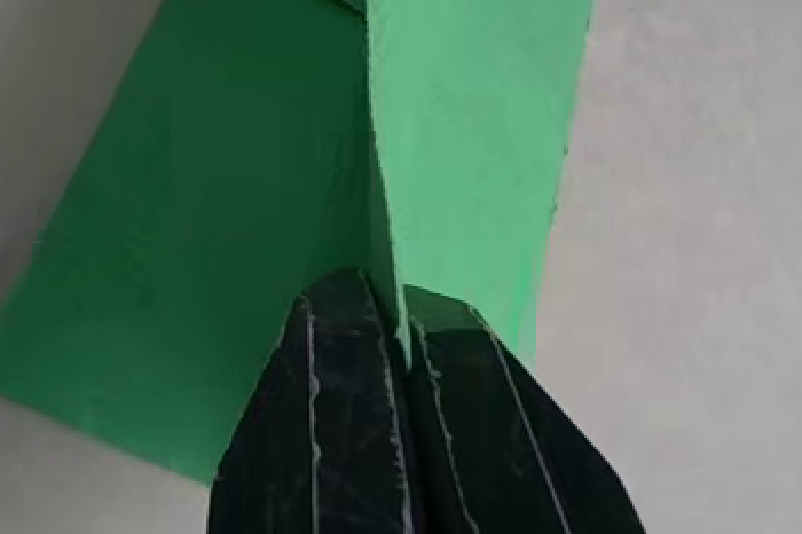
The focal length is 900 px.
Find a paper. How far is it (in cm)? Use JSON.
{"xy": [221, 191], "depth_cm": 12.5}
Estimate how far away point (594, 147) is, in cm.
15.6
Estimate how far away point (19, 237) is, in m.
0.112
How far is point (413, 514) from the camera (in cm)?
6.1
